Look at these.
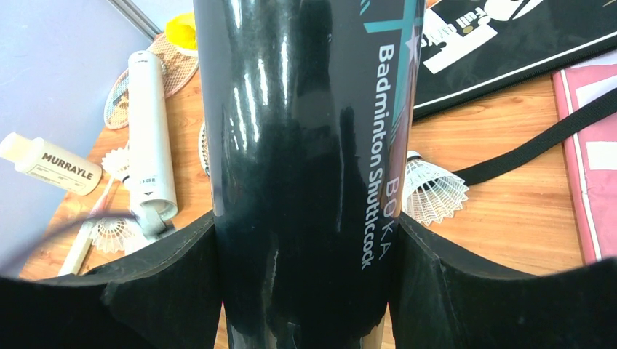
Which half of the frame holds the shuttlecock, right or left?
right

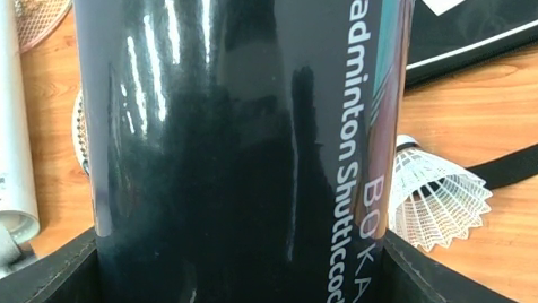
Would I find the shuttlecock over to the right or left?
right

